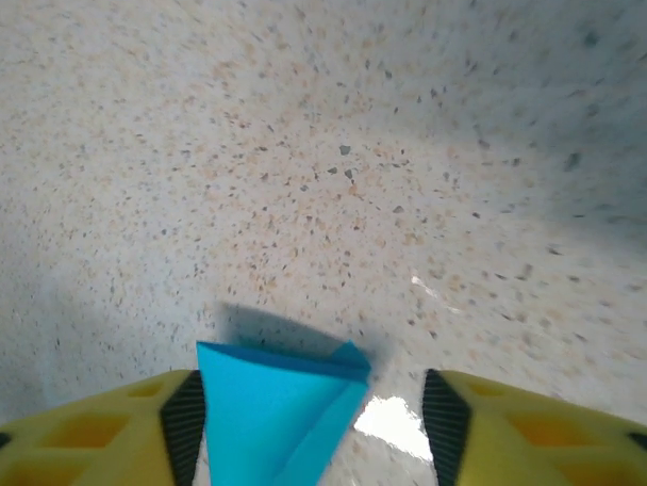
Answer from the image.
What two moves in the plane normal to the approach direction would put the TCP in line with the teal paper at <281, 411>?
Answer: left by 1.2 centimeters, down by 5.8 centimeters
Distance of the teal paper at <281, 411> from the lens?
Answer: about 15.8 centimeters
